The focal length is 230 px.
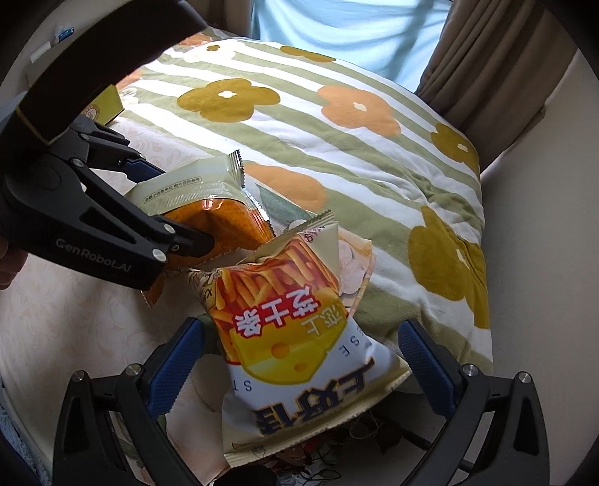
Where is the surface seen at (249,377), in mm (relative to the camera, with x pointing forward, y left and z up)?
(83, 21, -50)

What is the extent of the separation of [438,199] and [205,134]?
1.975 feet

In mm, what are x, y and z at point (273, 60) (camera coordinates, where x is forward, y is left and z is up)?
(661, 106, 773)

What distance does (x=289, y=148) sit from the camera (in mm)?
494

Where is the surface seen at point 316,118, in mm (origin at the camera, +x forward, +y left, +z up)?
(553, -46, 379)

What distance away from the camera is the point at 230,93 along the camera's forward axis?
0.54 m

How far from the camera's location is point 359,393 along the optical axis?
3.65 inches

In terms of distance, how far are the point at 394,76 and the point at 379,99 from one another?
53.6 cm

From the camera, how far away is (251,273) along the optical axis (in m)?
0.10

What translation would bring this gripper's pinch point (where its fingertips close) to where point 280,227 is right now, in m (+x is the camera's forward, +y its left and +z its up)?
(0.065, 0.018, 0.060)

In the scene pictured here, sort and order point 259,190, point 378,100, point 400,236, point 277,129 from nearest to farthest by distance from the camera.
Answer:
point 259,190 → point 400,236 → point 277,129 → point 378,100

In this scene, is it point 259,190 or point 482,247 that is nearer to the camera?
point 259,190

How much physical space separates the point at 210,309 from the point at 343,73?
3.145ft

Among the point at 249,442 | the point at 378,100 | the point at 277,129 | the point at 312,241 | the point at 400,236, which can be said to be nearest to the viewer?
the point at 249,442

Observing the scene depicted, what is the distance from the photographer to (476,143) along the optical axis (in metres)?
0.75

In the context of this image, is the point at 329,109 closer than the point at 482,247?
Yes

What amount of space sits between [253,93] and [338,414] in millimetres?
751

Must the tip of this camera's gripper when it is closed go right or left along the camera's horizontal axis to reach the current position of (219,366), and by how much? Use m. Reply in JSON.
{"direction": "left", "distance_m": 0.060}

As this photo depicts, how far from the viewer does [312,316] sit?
9.1 centimetres

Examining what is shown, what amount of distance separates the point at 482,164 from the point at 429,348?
1179mm

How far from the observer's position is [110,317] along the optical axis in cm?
13.9

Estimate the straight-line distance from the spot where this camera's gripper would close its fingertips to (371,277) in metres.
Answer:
0.23

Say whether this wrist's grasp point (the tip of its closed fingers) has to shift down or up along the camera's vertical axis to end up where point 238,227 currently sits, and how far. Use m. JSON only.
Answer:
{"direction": "up", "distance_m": 0.055}

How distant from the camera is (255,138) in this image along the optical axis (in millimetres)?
487

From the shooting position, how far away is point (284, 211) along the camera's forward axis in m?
0.20

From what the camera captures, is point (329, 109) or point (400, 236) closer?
point (400, 236)

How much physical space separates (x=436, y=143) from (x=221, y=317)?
2.710 ft
